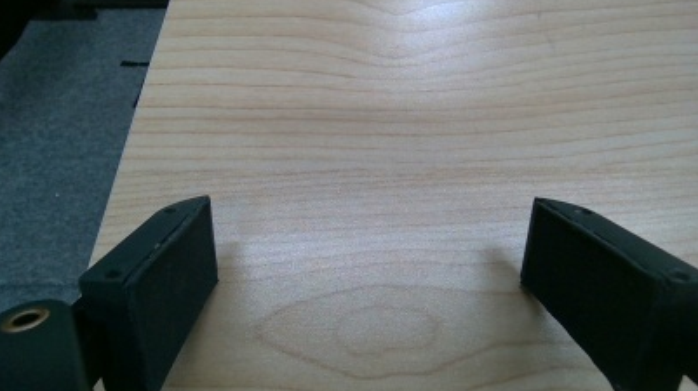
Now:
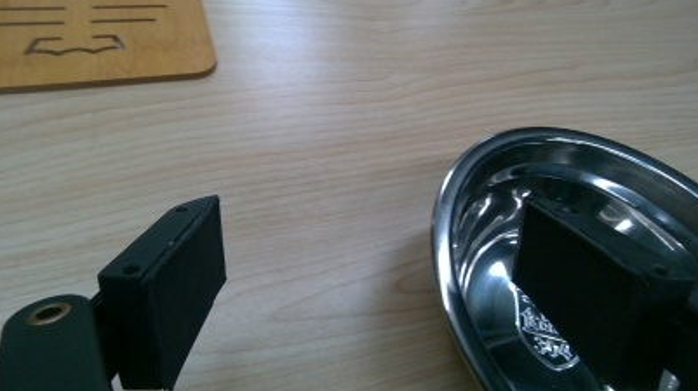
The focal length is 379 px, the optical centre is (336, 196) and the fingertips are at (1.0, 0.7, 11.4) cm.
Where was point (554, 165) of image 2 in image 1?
out of view
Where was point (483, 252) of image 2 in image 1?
out of view
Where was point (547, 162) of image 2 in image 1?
out of view
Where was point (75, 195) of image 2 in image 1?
[562, 108]
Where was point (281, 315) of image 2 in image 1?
out of view
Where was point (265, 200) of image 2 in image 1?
out of view
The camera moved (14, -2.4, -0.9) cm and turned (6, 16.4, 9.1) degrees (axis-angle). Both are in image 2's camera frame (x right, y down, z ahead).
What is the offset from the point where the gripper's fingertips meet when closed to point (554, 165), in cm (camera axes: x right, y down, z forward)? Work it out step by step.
In image 1: out of view, so can't triangulate
Depth ≈ 16.5 cm
Right of the camera = (x - centre x) · depth / focal length = (554 - 336) · 16.5 / 379 = 9.5 cm
Down from the camera = (y - centre y) · depth / focal length = (165 - 196) · 16.5 / 379 = -1.3 cm
Offset = (right, down, depth) - fingertips = (9.5, -1.3, 16.5) - (1.0, 0.7, 11.4) = (8.5, -2.0, 5.1) cm
Would the fingertips close on that exact spot? no
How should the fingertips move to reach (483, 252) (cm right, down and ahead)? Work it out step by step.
In image 1: out of view, so can't triangulate
Depth ≈ 15.9 cm
Right of the camera = (x - centre x) · depth / focal length = (483 - 336) · 15.9 / 379 = 6.2 cm
Down from the camera = (y - centre y) · depth / focal length = (252 - 196) · 15.9 / 379 = 2.3 cm
Offset = (right, down, depth) - fingertips = (6.2, 2.3, 15.9) - (1.0, 0.7, 11.4) = (5.2, 1.6, 4.5) cm
Would the fingertips close on that exact spot? no
